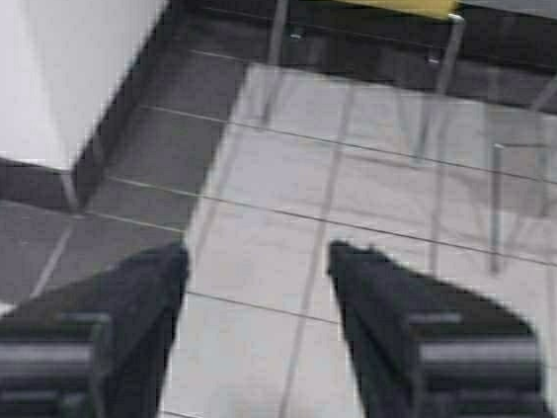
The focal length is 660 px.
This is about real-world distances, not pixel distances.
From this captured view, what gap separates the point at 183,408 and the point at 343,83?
106.7 centimetres

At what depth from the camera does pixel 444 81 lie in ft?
5.51

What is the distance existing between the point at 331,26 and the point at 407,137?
485mm

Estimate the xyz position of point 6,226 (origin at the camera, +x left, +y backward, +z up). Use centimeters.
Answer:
(64.8, -155.6, -4.2)

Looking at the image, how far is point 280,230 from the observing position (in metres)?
1.60

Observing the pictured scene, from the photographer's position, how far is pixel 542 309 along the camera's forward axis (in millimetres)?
1518

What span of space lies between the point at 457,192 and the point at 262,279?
1.895 feet

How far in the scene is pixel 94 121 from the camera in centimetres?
154.4

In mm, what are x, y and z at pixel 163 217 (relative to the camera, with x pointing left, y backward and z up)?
(281, -1603, -22)

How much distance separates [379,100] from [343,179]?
0.33 metres

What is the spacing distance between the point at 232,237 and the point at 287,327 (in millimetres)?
273

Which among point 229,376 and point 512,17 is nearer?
point 229,376

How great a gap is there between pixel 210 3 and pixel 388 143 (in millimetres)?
752

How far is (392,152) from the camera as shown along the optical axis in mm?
1785

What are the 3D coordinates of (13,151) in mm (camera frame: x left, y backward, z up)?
(587, -1451, 127)

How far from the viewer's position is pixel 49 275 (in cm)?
147.7

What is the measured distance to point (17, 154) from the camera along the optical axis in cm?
145.4

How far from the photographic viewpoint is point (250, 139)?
1783 mm

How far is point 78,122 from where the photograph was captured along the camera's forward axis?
1.46 m

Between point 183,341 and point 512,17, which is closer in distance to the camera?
point 183,341
